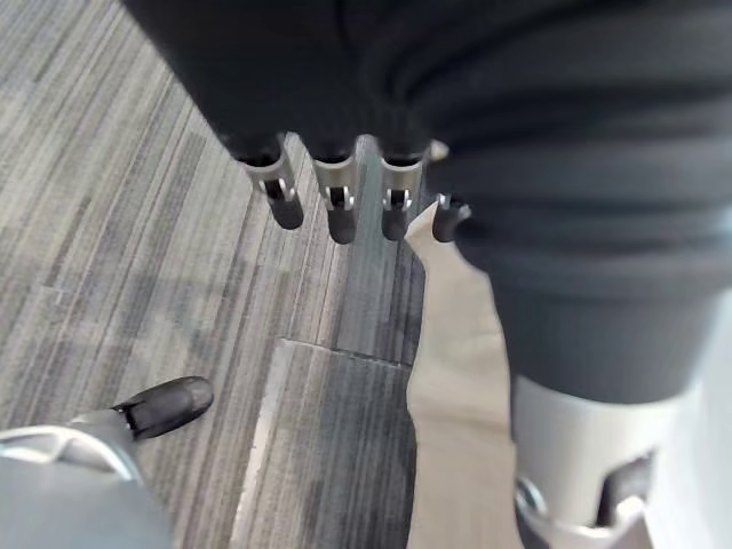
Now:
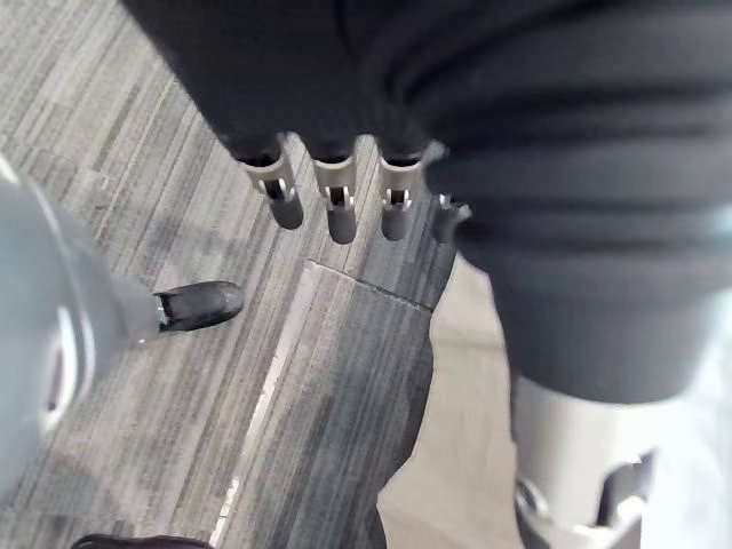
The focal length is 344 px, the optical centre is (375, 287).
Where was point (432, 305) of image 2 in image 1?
[412, 364]
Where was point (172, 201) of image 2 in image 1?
[130, 303]
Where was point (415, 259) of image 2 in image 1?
[389, 317]
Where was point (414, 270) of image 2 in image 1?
[389, 329]
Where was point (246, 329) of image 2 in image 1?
[219, 424]
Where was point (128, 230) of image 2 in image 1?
[86, 341]
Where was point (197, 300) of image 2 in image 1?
[162, 403]
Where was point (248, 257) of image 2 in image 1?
[215, 346]
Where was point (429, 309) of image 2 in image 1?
[410, 366]
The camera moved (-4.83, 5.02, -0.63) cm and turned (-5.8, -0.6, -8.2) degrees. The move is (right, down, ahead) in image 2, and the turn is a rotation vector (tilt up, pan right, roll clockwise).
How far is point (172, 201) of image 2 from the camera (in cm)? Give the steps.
Same point in image 1: (130, 303)
Lens distortion: small
Corrected for the turn = (130, 303) rotated by (5.8, 0.6, 8.2) degrees = (137, 233)
Parallax in x = 137 − 172 = -35 px
Pixels from centre = 137 − 375 = -238 px
Depth = (focal length × move right − pixels from centre × move ahead) ÷ parallax = (344 × (-4.83) − (-238) × (-0.63)) ÷ (-35) = (-1661.52 − 149.94) ÷ (-35) = -1811.46 ÷ (-35) = 51.8 cm
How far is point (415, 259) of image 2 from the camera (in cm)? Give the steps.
Same point in image 1: (389, 317)
Lens distortion: small
Corrected for the turn = (389, 317) rotated by (5.8, 0.6, 8.2) degrees = (391, 284)
Parallax in y = 284 − 259 = 25 px
Pixels from centre = 284 − 287 = -3 px
Depth = (focal length × move down − pixels from centre × move ahead) ÷ parallax = (344 × 5.02 − (-3) × (-0.63)) ÷ 25 = (1726.88 − 1.89) ÷ 25 = 1724.99 ÷ 25 = 69.0 cm
